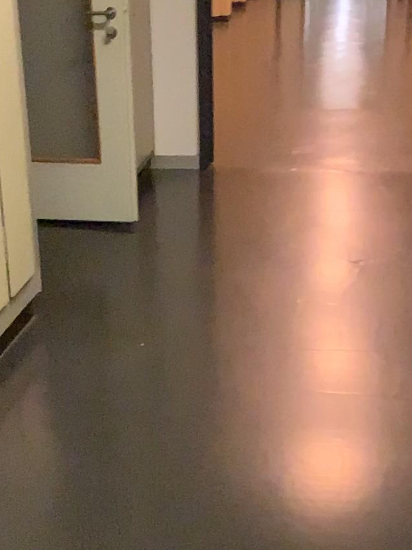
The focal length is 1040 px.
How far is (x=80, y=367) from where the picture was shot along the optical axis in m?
3.50

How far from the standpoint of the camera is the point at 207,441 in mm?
2973

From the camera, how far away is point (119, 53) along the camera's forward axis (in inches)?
194

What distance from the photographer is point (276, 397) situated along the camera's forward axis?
324 cm

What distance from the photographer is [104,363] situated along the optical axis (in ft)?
11.6

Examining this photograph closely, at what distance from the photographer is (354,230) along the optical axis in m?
4.95

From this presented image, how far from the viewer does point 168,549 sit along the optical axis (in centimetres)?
246

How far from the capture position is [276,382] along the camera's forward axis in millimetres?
3342
